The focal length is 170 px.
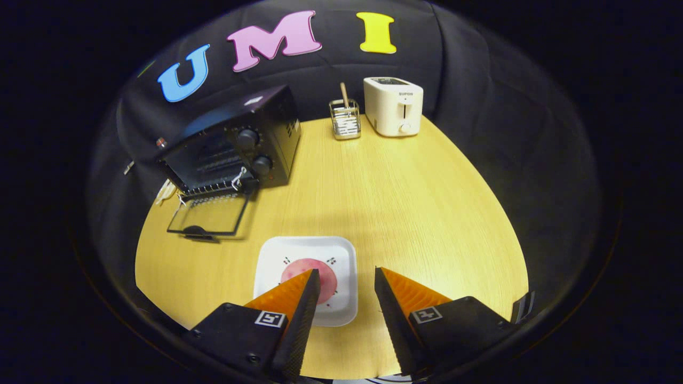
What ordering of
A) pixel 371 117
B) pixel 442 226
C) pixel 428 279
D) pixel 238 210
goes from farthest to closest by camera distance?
pixel 371 117 > pixel 238 210 > pixel 442 226 > pixel 428 279

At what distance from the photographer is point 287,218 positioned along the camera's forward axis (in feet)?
0.991

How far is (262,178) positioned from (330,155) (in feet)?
0.556

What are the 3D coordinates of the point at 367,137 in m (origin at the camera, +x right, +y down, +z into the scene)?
(0.056, -0.191, 0.442)

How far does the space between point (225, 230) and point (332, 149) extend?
0.333 metres

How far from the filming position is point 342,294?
0.213 meters

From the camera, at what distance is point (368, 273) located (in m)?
0.230

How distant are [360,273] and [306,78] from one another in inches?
28.43

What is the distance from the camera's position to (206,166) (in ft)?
1.280

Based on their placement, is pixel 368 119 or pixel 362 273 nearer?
pixel 362 273

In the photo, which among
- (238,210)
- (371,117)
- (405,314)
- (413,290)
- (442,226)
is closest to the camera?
(405,314)

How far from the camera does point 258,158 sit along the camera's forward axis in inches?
10.86

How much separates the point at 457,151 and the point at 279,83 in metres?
0.665

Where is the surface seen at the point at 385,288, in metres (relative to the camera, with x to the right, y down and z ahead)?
(0.028, 0.074, 0.109)

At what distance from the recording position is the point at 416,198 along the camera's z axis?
0.298m

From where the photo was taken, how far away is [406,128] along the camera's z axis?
0.401 m

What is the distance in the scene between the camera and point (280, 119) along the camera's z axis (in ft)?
1.013

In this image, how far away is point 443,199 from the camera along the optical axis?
0.290 meters

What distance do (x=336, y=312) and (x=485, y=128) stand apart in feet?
2.832

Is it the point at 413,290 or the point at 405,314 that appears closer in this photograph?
the point at 405,314

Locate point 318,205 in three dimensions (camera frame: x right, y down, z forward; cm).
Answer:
(-5.1, 1.4, 31.3)

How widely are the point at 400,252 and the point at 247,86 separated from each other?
2.590ft

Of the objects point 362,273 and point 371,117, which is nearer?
point 362,273
